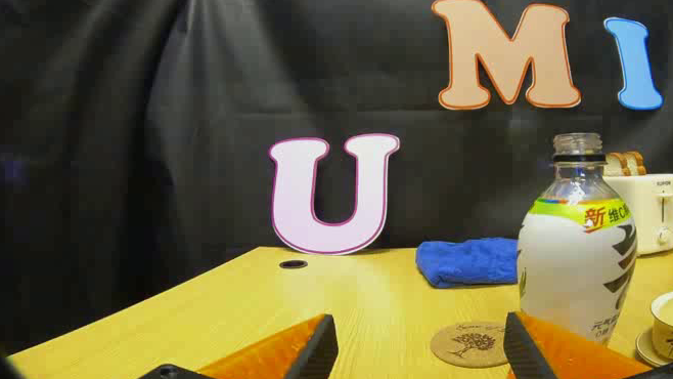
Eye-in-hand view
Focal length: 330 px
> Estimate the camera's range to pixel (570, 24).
about 0.545 metres
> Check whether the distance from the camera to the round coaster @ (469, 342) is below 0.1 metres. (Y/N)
N
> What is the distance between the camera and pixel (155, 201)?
about 0.833 metres
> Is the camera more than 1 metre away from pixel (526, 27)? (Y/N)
N
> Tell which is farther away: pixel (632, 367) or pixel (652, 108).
pixel (652, 108)
